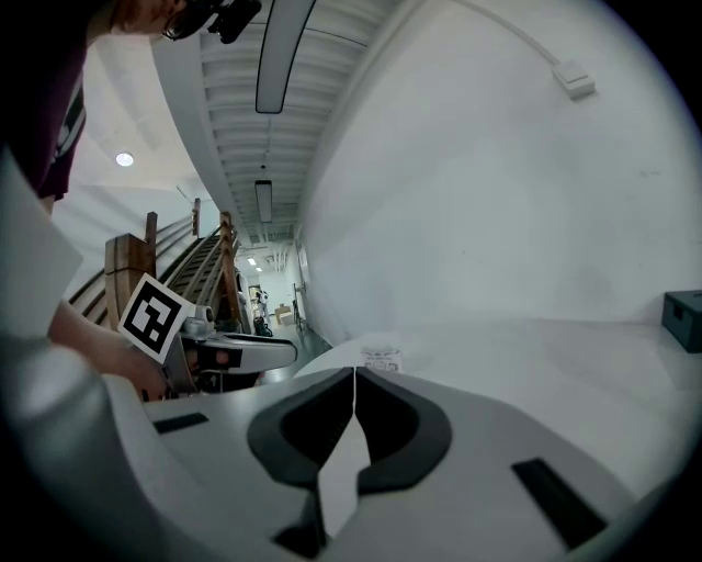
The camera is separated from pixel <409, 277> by 756 millimetres.
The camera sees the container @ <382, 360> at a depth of 258 millimetres.
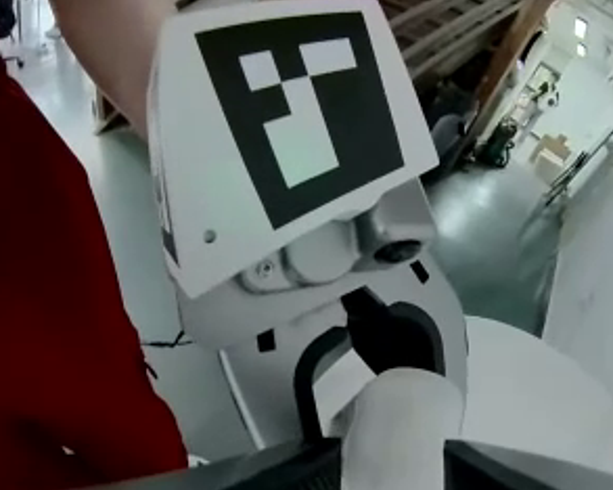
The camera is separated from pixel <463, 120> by 1833 millimetres.
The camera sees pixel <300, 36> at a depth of 93 millimetres.
